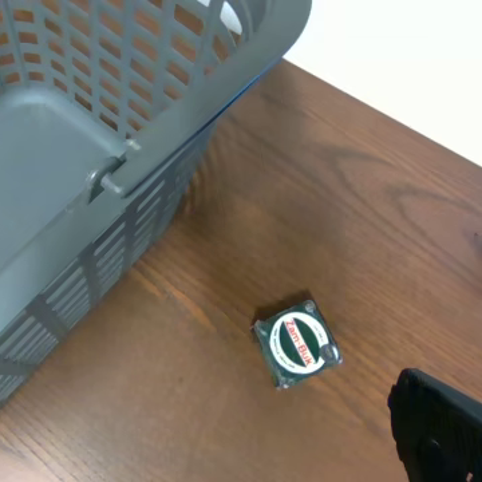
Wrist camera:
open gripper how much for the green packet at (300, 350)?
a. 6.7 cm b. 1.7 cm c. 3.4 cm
a.
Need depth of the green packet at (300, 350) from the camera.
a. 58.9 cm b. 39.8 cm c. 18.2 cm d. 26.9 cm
b.
